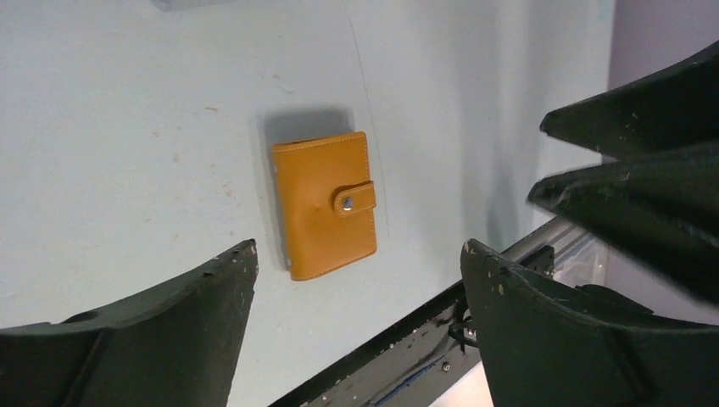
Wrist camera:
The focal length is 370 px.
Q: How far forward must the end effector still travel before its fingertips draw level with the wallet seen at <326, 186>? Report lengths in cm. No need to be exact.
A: 10 cm
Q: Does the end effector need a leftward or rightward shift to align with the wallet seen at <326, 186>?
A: left
